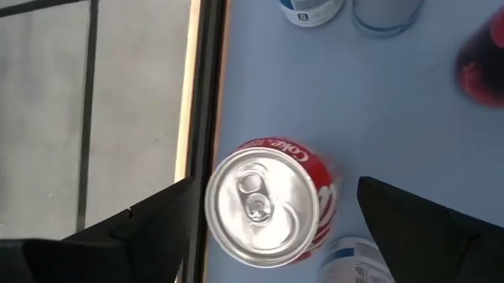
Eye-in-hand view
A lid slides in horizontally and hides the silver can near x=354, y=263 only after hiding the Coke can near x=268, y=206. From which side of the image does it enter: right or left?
left
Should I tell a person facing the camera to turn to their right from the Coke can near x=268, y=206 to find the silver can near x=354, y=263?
no
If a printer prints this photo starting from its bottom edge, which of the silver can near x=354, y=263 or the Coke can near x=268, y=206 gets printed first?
the silver can
